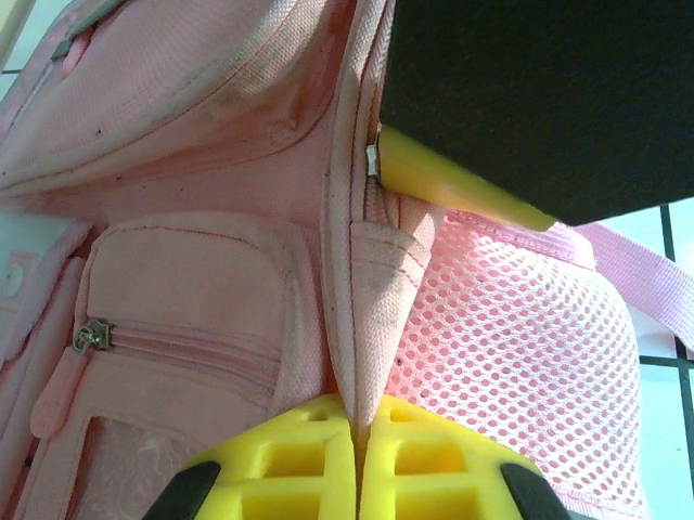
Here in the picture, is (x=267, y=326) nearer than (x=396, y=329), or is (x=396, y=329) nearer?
(x=396, y=329)

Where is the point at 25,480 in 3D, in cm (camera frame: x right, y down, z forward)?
(-11.9, 8.1, 15.9)

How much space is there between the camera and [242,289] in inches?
4.55

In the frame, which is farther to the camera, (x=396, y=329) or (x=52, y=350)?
(x=52, y=350)

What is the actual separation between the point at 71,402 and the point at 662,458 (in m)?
0.236

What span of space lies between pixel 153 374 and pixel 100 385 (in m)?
0.026

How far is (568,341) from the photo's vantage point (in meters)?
0.113

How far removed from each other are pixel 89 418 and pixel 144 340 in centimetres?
3.5

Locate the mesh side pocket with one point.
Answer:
(509, 347)

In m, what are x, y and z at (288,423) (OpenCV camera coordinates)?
(-0.010, 0.029, 0.077)

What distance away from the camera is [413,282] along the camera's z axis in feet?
0.299

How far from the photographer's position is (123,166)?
0.482 feet

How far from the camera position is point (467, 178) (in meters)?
0.066

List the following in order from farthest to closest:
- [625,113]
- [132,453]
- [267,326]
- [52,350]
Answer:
[52,350] → [132,453] → [267,326] → [625,113]

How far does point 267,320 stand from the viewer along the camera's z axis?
0.356 feet

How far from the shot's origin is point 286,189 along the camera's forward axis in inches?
4.73

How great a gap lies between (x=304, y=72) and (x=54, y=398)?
5.41 inches

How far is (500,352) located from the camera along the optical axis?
0.112 meters
